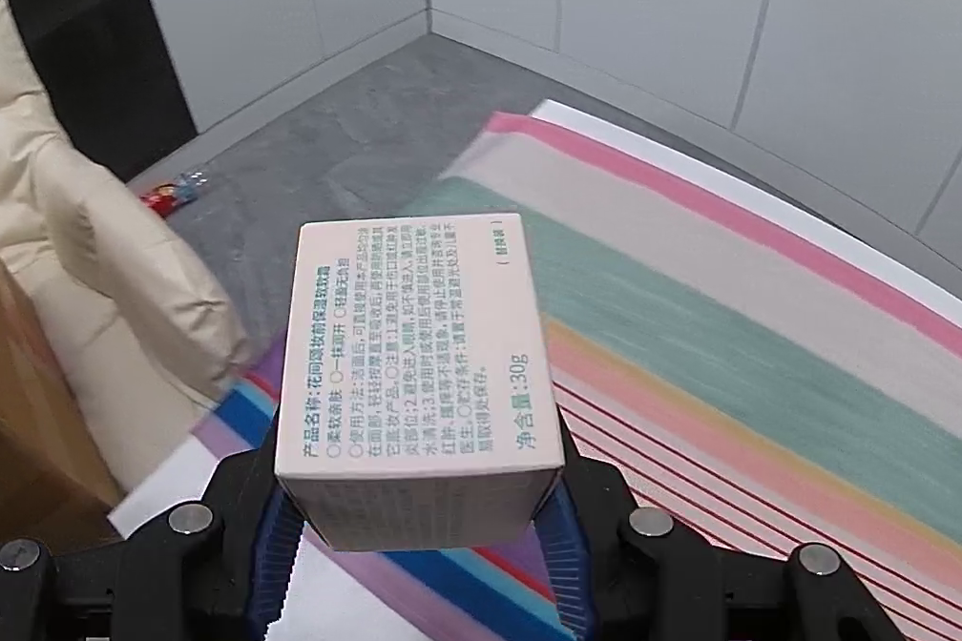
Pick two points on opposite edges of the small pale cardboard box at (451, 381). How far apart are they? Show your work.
True size ≈ 4.1 cm
Edge pixels: (282, 390), (549, 376)
Size in pixels = √((549 - 282)² + (390 - 376)²) = 267 px
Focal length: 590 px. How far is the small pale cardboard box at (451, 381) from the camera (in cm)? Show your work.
Depth = focal length · true size / size in pixels = 590 · 4.1 / 267 = 9.1 cm
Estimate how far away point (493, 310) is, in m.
0.093
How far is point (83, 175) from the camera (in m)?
0.450
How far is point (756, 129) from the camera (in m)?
1.050
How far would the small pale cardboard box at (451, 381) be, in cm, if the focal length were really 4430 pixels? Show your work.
Depth = focal length · true size / size in pixels = 4430 · 4.1 / 267 = 68.0 cm
